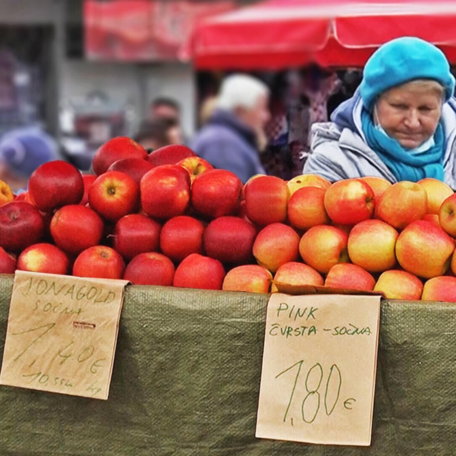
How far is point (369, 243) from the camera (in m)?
2.141
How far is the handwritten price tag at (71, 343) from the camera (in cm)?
207.4
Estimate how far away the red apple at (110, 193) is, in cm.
225.2
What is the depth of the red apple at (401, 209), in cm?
219.1
